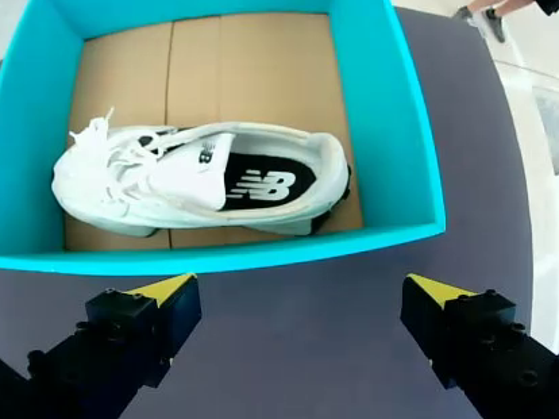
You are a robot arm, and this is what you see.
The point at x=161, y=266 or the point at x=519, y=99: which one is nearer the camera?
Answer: The point at x=161, y=266.
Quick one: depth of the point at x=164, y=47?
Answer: ~29.3cm.
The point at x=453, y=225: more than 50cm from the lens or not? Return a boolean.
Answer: False
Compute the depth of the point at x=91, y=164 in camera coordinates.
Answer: ~20.7cm.
